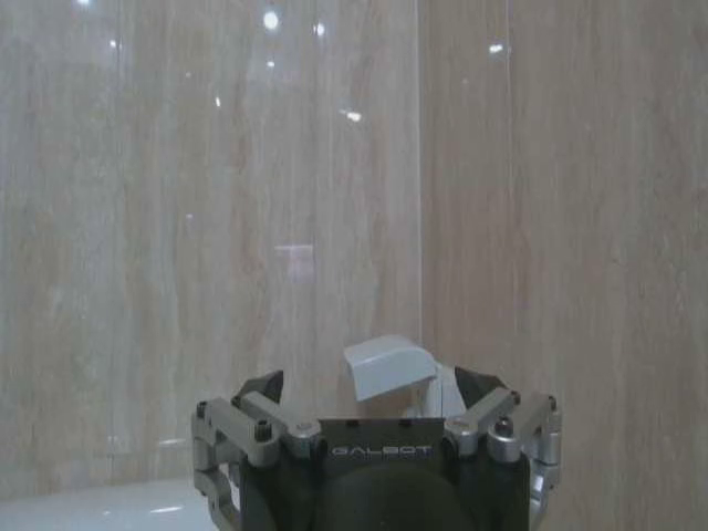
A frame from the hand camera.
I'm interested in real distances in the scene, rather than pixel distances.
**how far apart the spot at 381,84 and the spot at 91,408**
Close to 56.9 centimetres.

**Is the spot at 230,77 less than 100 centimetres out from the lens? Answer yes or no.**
Yes

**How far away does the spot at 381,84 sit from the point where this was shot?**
Looks like 61.0 centimetres.

